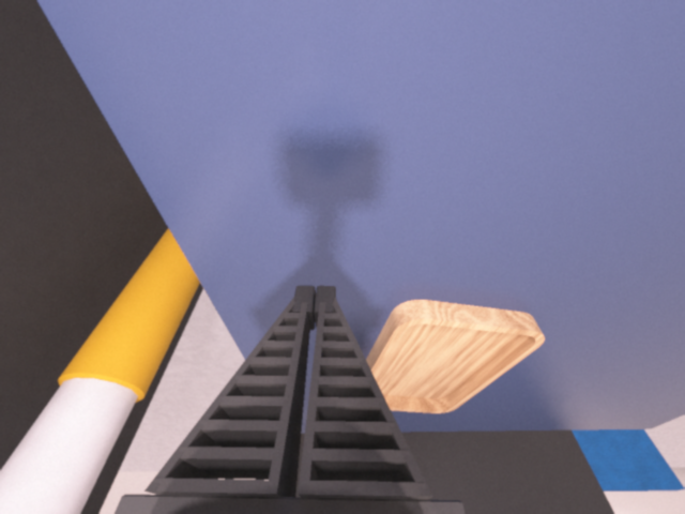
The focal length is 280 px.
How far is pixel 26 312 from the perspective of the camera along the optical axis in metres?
0.36

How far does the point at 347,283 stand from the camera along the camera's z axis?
0.23m

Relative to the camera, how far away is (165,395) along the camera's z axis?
205.0 cm

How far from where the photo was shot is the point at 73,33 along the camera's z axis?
4.78 inches

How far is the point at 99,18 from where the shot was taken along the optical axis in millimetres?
118

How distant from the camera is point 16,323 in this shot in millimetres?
354

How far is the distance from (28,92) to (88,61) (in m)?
0.41

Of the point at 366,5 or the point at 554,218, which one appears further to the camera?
the point at 554,218

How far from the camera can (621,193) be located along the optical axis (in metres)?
0.17

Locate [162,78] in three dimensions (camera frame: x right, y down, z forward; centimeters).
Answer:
(-8.5, -8.4, 13.3)

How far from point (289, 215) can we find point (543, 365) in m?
0.35

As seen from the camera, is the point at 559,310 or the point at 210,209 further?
the point at 559,310

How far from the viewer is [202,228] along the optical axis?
0.637 feet

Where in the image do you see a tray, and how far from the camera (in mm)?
(446, 353), 310 mm

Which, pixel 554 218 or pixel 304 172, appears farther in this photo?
pixel 554 218

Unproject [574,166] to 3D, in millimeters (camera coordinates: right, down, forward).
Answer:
(135, -53, 163)

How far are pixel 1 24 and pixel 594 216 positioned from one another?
0.66 m

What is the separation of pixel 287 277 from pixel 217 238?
2.39 inches
